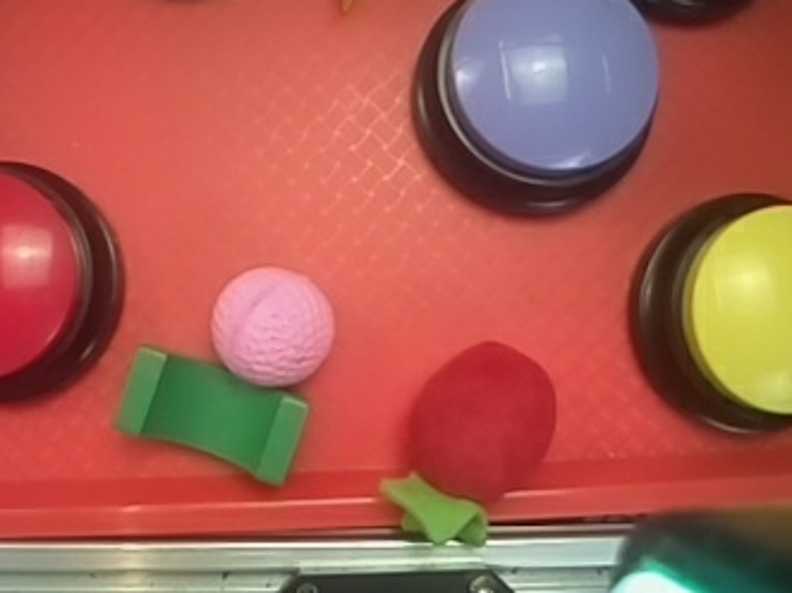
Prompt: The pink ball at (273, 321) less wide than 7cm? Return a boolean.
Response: true

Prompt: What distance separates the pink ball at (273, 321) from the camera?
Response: The camera is 26.1cm from the pink ball at (273, 321).

